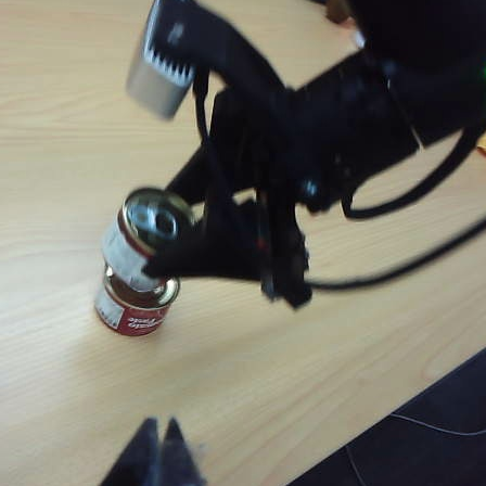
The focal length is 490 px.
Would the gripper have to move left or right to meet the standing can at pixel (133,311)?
left
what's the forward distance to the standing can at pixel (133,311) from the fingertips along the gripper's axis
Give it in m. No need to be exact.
about 0.20 m
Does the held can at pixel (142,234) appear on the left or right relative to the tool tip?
left
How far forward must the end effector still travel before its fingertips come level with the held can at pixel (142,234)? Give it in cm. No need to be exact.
about 19 cm
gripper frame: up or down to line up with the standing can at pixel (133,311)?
down
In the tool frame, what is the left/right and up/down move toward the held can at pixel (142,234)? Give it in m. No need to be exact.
0.03 m to the left / 0.06 m down
